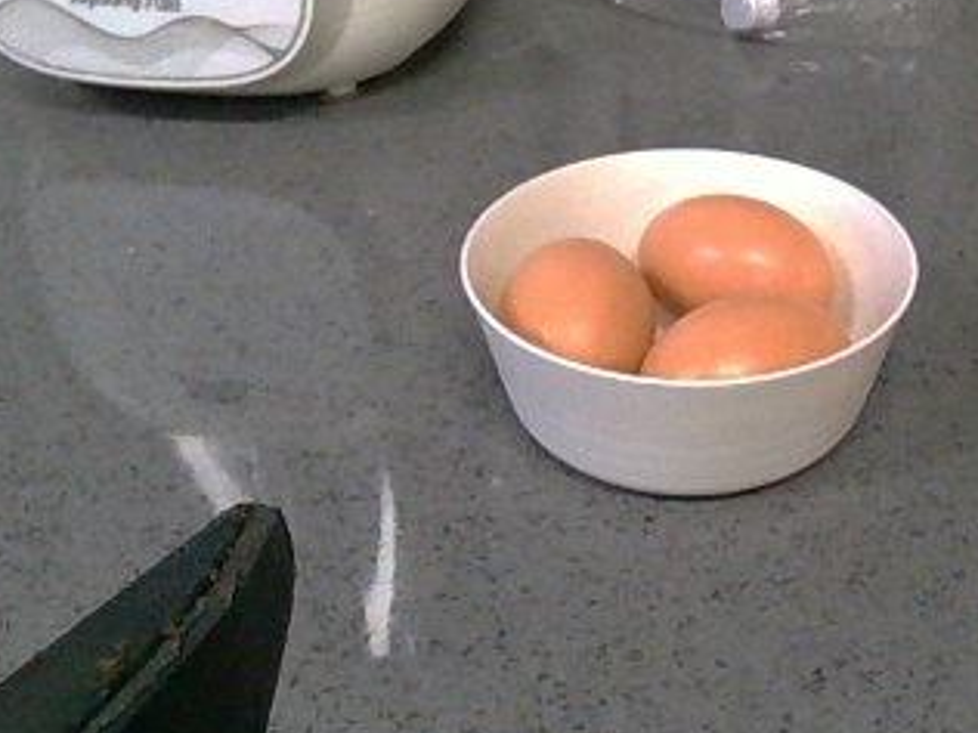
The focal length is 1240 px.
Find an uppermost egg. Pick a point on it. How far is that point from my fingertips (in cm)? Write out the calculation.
Where the fingertips would meet: at (765, 539), depth ≈ 10.0 cm
Uppermost egg: at (710, 248), depth ≈ 34.8 cm
Forward = object depth - fingertip depth = 34.8 - 10.0 = 24.8 cm
Right of the fingertips ≈ 0.4 cm
Down from the fingertips ≈ -2.6 cm
Total distance = √(forward² + right² + down²) = √(24.8² + 0.4² + (-2.6)²) = 24.9 cm
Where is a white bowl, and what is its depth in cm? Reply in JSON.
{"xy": [648, 434], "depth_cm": 29.1}
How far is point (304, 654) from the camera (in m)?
0.269
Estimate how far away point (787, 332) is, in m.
0.301
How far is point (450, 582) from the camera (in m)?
0.288
